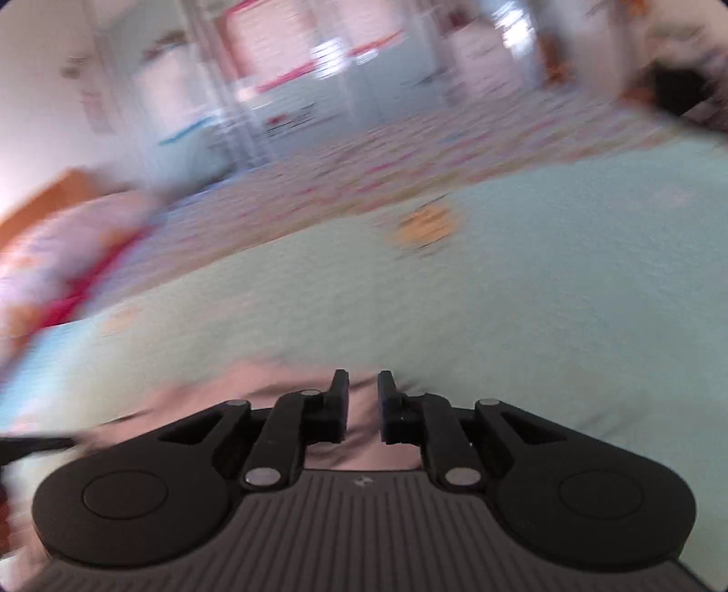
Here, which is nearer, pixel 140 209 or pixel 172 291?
pixel 172 291

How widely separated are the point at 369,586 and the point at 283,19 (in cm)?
223.8

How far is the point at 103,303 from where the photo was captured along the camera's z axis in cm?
64.4

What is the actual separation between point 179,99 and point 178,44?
1.314 feet

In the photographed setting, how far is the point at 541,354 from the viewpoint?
0.189 meters

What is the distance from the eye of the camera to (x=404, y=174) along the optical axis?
527 millimetres

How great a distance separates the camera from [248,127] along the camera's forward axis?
6.180ft

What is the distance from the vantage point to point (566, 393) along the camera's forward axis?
0.162m

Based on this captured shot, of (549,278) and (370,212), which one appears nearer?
(549,278)

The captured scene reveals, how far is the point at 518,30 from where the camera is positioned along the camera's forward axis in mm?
1375

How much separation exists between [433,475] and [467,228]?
0.306 m

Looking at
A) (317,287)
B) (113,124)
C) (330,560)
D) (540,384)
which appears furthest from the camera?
(113,124)

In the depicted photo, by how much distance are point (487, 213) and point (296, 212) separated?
13.08 inches

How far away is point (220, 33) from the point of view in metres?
1.469

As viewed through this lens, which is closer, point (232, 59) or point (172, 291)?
point (172, 291)

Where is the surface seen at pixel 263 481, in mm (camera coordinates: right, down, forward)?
(-18, 33, 54)

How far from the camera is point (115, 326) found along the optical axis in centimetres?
48.9

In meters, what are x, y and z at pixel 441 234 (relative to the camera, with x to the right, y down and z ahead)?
(0.082, -0.067, 0.338)

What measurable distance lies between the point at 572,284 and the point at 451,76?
6.325ft

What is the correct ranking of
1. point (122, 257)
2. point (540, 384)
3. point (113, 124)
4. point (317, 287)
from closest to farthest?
point (540, 384)
point (317, 287)
point (122, 257)
point (113, 124)

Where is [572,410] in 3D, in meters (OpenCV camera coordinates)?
(0.116, 0.061, 0.153)

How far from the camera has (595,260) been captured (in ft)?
0.752

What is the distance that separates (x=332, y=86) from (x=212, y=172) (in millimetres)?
1005
